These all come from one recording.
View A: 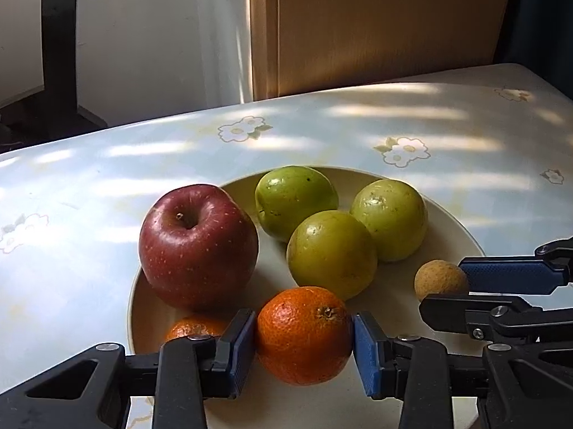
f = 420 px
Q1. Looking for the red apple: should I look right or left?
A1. Left

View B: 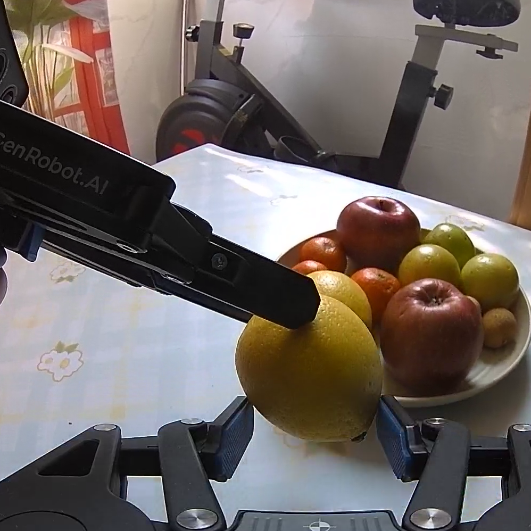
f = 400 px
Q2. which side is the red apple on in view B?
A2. Right

